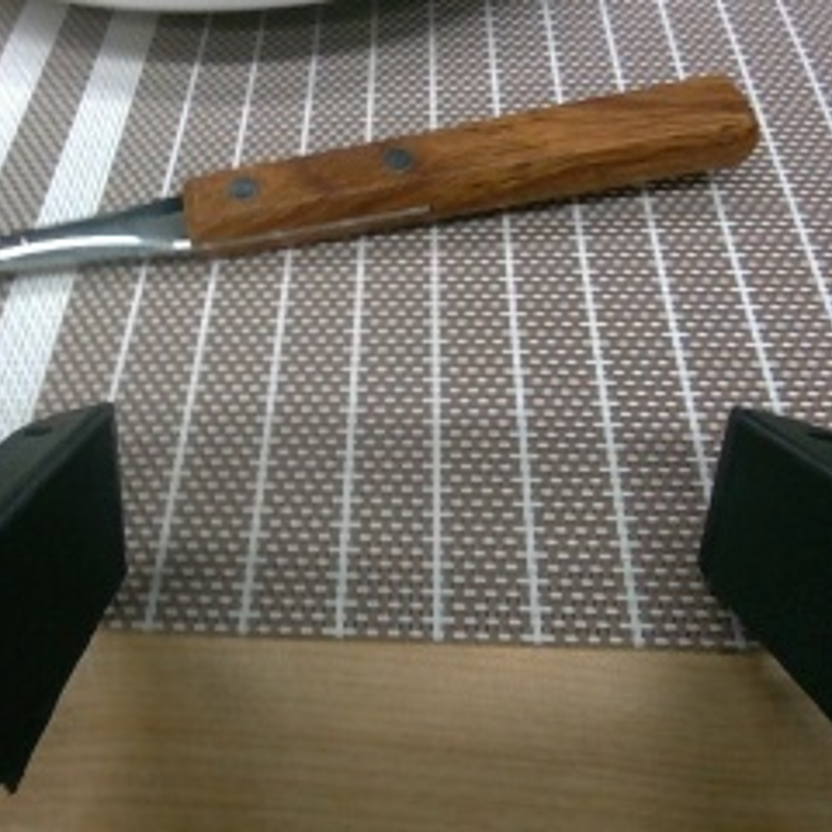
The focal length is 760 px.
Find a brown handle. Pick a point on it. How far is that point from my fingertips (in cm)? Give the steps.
Where the fingertips would meet: at (398, 459), depth ≈ 11.2 cm
Brown handle: at (591, 147), depth ≈ 12.3 cm
Forward = object depth − fingertip depth = 12.3 − 11.2 = 1.1 cm
Right of the fingertips ≈ 3.2 cm
Down from the fingertips ≈ -5.0 cm
Straight-line distance = √(forward² + right² + down²) = √(1.1² + 3.2² + (-5.0)²) = 6.0 cm
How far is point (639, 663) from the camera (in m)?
0.094
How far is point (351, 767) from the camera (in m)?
0.089
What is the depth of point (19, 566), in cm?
6.7
